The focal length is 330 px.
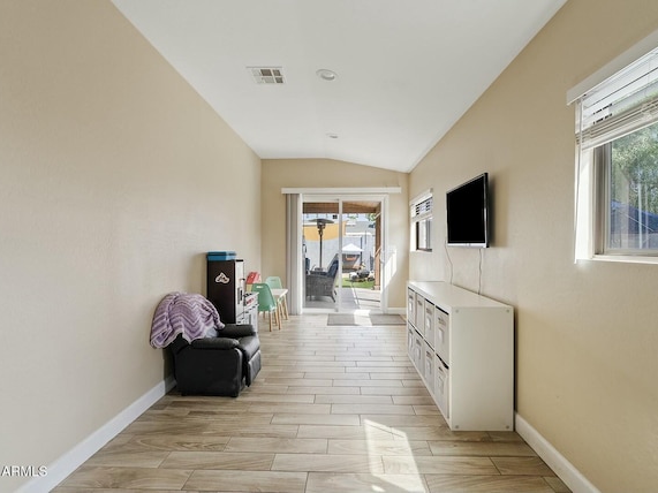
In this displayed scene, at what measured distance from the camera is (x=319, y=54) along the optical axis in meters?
2.81

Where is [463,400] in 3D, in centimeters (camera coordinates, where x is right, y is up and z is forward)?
(95, -108, 232)

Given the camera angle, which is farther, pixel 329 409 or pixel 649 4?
pixel 329 409

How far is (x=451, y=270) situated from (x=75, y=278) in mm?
3425

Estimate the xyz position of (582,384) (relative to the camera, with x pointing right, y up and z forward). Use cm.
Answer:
(132, -71, 171)

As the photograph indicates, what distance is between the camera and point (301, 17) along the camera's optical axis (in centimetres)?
238

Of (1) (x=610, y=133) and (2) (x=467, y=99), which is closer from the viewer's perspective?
(1) (x=610, y=133)

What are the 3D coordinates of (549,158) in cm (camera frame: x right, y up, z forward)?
(133, 53, 198)

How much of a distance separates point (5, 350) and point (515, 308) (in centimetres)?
295

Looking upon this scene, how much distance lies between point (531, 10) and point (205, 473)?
3.32 meters

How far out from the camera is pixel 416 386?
3.08m

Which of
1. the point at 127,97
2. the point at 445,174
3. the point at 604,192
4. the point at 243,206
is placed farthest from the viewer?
the point at 243,206

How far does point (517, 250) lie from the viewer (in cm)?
235

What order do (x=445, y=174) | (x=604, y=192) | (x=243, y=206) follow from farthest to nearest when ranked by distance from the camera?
(x=243, y=206), (x=445, y=174), (x=604, y=192)

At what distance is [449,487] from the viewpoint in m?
1.79

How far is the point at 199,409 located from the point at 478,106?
11.7 ft

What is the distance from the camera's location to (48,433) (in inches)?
70.3

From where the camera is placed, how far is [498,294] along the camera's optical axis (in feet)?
8.62

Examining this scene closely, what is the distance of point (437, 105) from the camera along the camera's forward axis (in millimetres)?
3400

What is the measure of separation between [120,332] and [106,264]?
0.51 metres

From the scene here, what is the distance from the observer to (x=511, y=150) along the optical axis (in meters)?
2.46

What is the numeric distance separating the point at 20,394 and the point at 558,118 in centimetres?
318

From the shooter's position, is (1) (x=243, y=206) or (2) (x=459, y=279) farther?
(1) (x=243, y=206)
